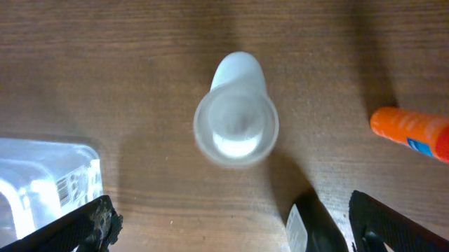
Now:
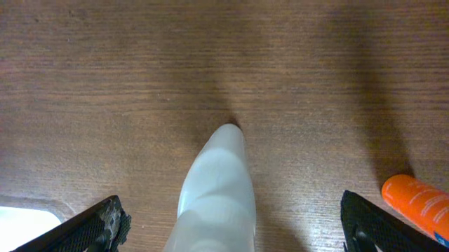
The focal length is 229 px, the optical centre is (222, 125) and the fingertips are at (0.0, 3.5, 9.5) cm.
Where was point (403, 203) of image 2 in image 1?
[386, 125]
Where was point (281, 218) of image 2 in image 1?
[285, 148]
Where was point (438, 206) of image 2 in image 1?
[411, 118]
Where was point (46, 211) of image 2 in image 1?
[84, 146]
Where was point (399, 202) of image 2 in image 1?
[383, 126]
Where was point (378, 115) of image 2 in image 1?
[369, 55]
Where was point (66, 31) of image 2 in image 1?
out of view
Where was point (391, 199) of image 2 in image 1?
[377, 125]
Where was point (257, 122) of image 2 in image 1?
[264, 63]
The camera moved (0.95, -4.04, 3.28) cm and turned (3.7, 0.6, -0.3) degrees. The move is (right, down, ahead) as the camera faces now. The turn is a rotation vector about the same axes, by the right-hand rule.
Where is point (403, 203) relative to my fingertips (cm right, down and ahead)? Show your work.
In image 1: (386, 125)
Lens distortion: small
Corrected for the turn = (386, 125) rotated by (-3.7, -0.6, 0.3) degrees = (383, 141)
Disparity in y = 141 − 203 = -62 px
Pixels from centre = 141 − 125 = 16 px
Depth = (focal length × move down − pixels from centre × move ahead) ÷ disparity = (229 × (-4.04) − 16 × 3.28) ÷ (-62) = (-925.16 − 52.48) ÷ (-62) = -977.64 ÷ (-62) = 15.8 cm
Right of the camera ≈ 12.7 cm
Down from the camera ≈ 5.5 cm
From the fingertips = (right, down, depth) − fingertips = (12.7, 5.5, 15.8) − (0.0, 3.5, 9.5) = (12.7, 2.0, 6.3) cm
Between the fingers? no
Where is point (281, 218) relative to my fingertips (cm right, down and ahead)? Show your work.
In image 1: (285, 148)
Lens distortion: small
Corrected for the turn = (285, 148) rotated by (-3.7, -0.6, 0.3) degrees = (283, 163)
Disparity in y = 163 − 218 = -55 px
Pixels from centre = 163 − 125 = 38 px
Depth = (focal length × move down − pixels from centre × move ahead) ÷ disparity = (229 × (-4.04) − 38 × 3.28) ÷ (-55) = (-925.16 − 124.64) ÷ (-55) = -1049.8 ÷ (-55) = 19.1 cm
Right of the camera = (x − centre x) × depth ÷ focal length = (281 − 222) × 19.1 ÷ 229 = 4.9 cm
Down from the camera = (y − centre y) × depth ÷ focal length = (218 − 125) × 19.1 ÷ 229 = 7.8 cm
From the fingertips = (right, down, depth) − fingertips = (4.9, 7.8, 19.1) − (0.0, 3.5, 9.5) = (4.9, 4.3, 9.6) cm
Between the fingers? no
